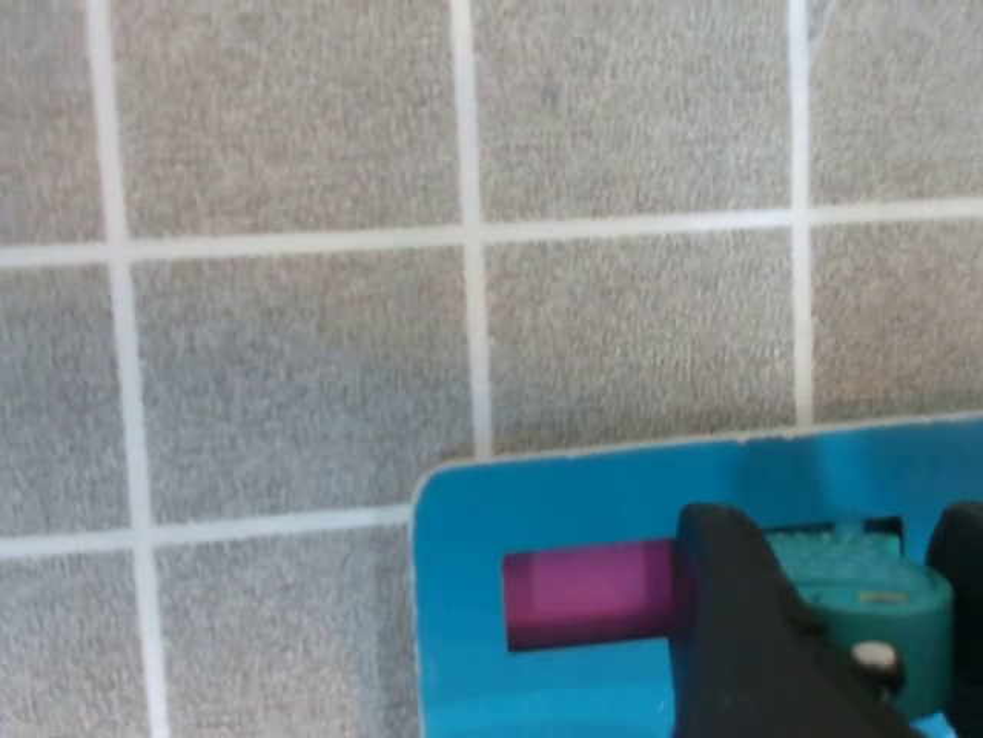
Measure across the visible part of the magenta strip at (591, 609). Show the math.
Real size ~ 1.4 cm
Endpoints: (586, 547), (595, 643)
Apparent size = sqrt((595 - 586)**2 + (643 - 547)**2) = 96 px
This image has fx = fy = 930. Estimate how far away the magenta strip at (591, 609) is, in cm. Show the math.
Depth = focal length * real size / apparent size = 930 * 1.4 / 96 = 13.6 cm
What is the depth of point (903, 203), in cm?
13.4
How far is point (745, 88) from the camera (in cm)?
13.1
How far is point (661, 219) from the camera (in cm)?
13.1
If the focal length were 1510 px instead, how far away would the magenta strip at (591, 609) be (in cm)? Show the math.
Depth = focal length * real size / apparent size = 1510 * 1.4 / 96 = 22.0 cm
